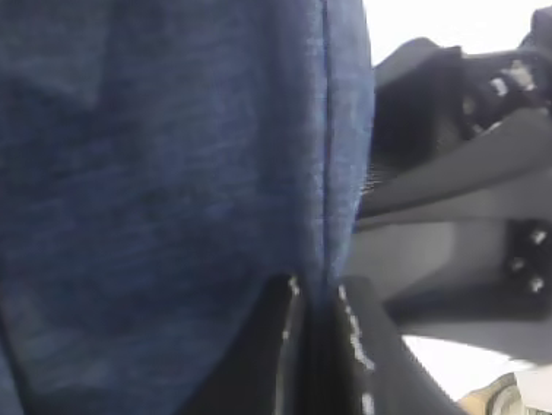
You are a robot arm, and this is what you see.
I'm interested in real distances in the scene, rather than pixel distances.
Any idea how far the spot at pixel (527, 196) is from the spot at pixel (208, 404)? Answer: 91 millimeters
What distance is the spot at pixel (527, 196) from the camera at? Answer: 152 millimeters
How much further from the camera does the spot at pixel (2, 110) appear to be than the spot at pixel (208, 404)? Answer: 24 millimeters
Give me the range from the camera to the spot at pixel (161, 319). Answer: 125 millimeters
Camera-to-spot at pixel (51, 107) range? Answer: 114 millimeters
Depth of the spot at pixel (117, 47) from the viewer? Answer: 114 millimeters
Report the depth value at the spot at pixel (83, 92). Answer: 114 millimeters
